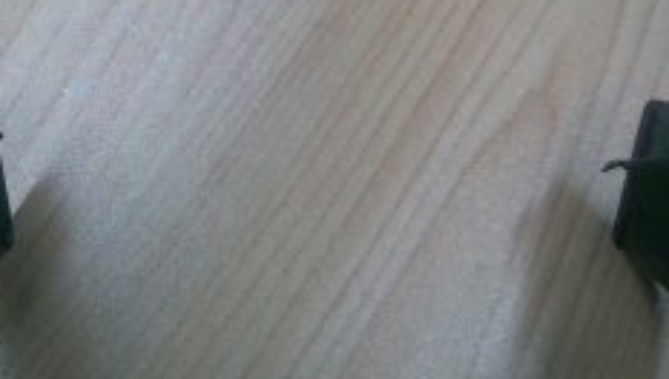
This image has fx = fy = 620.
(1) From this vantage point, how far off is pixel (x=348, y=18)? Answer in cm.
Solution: 11 cm
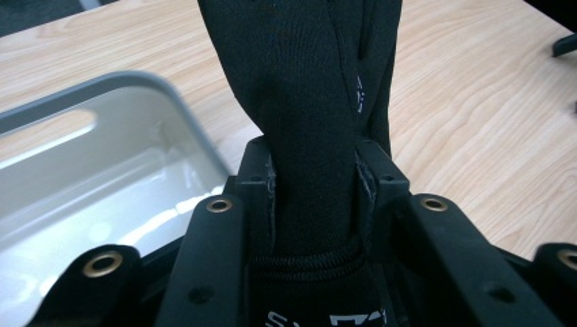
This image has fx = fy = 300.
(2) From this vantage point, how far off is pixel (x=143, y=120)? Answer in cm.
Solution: 24 cm
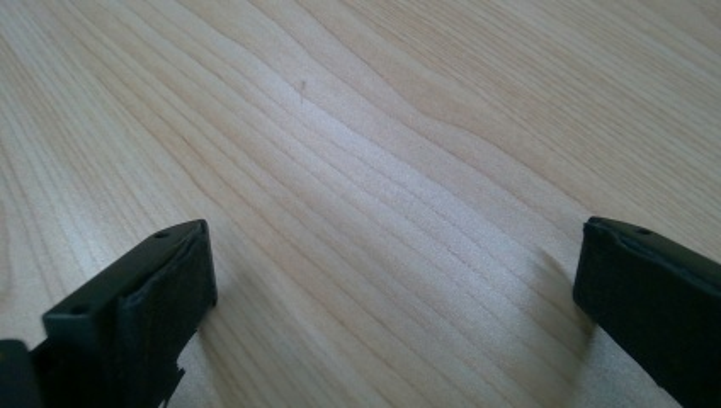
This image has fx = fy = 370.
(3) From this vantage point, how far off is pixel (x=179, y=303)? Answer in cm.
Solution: 7 cm
